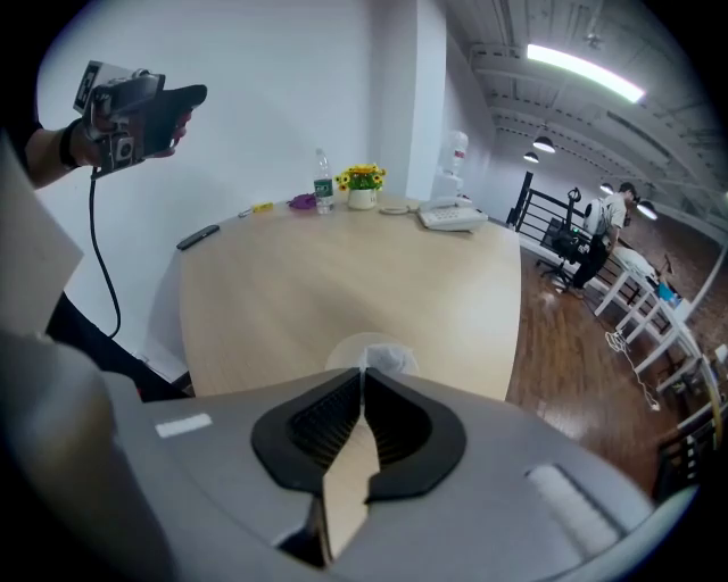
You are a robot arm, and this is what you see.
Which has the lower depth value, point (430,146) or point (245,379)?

Point (245,379)

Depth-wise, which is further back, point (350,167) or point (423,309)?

Point (350,167)

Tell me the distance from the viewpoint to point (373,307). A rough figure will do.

0.26 m

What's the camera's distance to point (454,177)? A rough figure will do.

1.45 m

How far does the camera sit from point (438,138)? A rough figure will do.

1.14 m

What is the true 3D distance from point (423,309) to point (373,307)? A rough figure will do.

0.08 m

